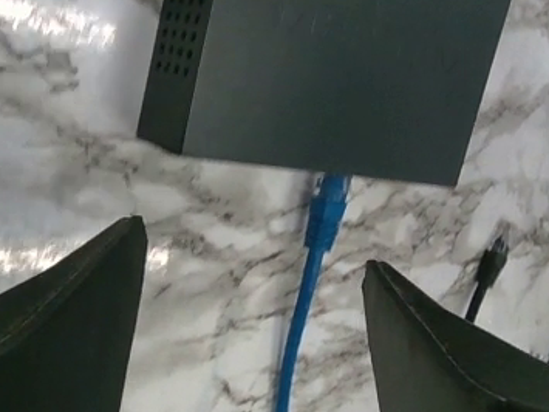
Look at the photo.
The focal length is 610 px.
In this image, which is closer: the spot at [429, 256] or the spot at [259, 171]?

The spot at [259, 171]

What's the camera depth reading for the spot at [93, 271]? In cm, please. Don't use digits.

Twelve centimetres

Is the spot at [415, 120] nearer to the point the photo was taken from than the spot at [204, 19]? (Y/N)

N

Who's closer to the camera, the spot at [542, 135] or the spot at [129, 61]?

The spot at [129, 61]

If you measured straight from the spot at [542, 135] to the spot at [129, 61] with a ruler, what would you get? In cm, please. Don't use digits.

Thirty centimetres

